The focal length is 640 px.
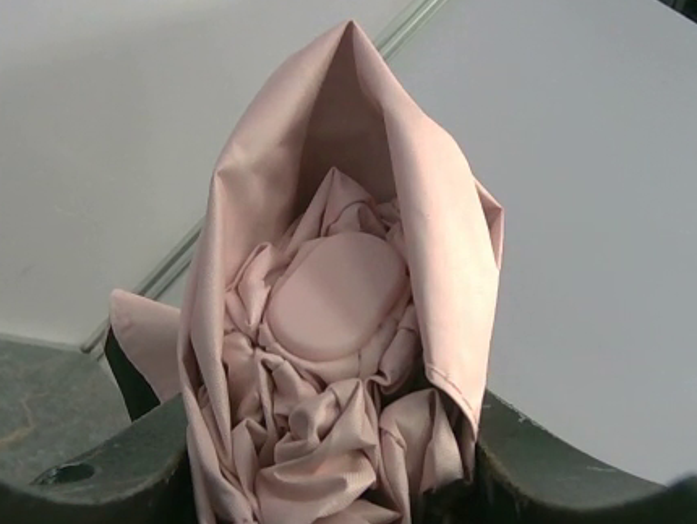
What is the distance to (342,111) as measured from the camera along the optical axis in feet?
0.31

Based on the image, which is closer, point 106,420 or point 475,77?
point 106,420

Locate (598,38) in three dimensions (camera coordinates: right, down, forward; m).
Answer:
(0.351, -0.313, 0.890)

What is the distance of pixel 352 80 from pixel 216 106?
2.509 ft

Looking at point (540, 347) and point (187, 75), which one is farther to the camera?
point (540, 347)

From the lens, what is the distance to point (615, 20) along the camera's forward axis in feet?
2.92

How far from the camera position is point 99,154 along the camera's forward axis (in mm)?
733

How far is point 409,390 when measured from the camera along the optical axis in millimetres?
81

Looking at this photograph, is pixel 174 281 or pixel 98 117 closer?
pixel 98 117

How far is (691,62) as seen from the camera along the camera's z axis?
0.85 metres

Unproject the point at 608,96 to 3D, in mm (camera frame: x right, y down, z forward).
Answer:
(355, -226, 867)

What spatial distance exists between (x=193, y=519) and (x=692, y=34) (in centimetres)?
97.8

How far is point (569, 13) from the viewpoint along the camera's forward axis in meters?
0.91

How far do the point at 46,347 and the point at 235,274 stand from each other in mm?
856

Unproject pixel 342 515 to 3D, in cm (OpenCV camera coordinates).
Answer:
(-0.1, 2.9, 7.1)

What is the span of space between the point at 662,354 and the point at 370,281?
800mm

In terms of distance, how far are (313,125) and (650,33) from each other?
0.93 m

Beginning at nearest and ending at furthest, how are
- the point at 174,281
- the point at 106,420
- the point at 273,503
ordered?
the point at 273,503 → the point at 106,420 → the point at 174,281

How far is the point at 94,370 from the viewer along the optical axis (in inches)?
35.30

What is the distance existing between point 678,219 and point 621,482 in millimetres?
837

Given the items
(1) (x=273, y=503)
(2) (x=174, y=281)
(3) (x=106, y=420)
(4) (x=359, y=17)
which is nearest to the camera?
(1) (x=273, y=503)

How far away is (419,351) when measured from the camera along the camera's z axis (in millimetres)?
82

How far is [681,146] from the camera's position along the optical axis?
826 mm
